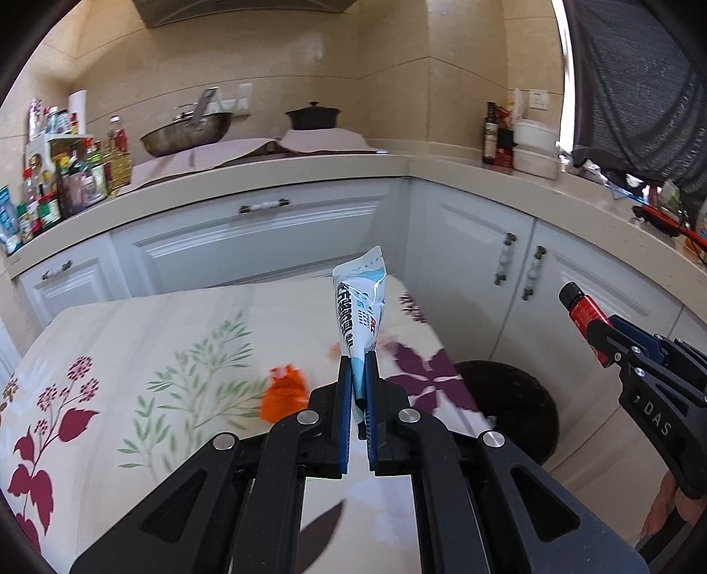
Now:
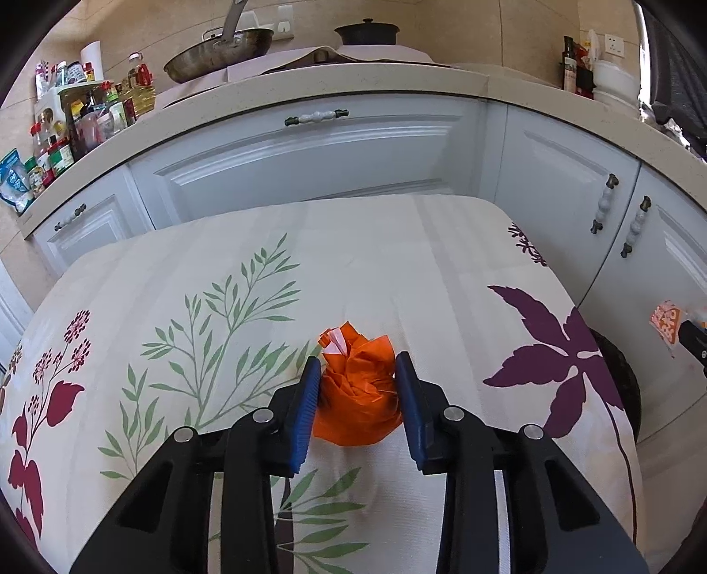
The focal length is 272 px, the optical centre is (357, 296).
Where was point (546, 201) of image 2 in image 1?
[458, 262]
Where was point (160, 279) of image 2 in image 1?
[152, 338]
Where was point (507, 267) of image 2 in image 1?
[390, 327]
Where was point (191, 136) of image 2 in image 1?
[164, 216]
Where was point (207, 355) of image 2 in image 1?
[196, 388]
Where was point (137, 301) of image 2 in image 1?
[136, 353]
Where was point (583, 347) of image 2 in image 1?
[442, 374]
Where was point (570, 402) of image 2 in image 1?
[425, 408]
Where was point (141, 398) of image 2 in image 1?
[151, 414]
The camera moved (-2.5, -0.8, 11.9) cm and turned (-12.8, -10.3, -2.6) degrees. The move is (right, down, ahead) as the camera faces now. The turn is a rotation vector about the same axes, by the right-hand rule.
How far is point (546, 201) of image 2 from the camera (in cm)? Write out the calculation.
In image 1: (458, 262)
Lens distortion: too large to triangulate
Estimated depth ~ 44.2 cm
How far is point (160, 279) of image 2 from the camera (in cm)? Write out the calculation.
In image 1: (152, 338)
Lens distortion: too large to triangulate
Estimated depth ~ 22.5 cm
